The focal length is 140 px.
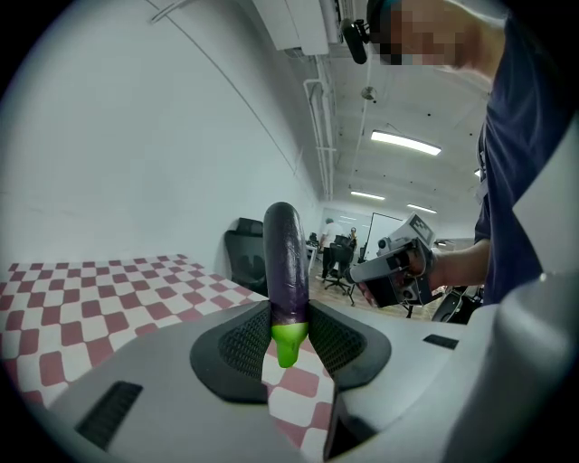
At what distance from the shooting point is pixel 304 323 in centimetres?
8.6

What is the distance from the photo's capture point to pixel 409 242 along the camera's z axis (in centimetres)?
16.9

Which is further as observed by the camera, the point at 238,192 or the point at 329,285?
the point at 329,285

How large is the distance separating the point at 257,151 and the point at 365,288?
5.083 feet

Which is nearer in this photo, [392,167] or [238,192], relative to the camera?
[238,192]

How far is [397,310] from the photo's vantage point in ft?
6.365

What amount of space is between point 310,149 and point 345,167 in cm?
201.8

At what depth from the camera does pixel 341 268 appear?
2.522 m

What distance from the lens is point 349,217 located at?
4.936m

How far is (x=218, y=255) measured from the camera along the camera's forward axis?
1.131 metres

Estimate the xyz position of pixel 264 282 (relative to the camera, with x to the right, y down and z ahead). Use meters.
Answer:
(-0.251, 0.523, 1.359)

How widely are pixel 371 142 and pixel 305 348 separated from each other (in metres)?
3.990

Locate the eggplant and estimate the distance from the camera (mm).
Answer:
(284, 263), 91 mm

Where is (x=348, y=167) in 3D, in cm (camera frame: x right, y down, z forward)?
(207.9, -225.0, 425.2)

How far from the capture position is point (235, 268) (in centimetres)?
112.2

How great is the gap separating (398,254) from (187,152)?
1.080m

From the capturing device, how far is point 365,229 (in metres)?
4.755

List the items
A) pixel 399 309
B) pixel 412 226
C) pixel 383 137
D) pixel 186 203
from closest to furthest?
pixel 412 226, pixel 186 203, pixel 383 137, pixel 399 309
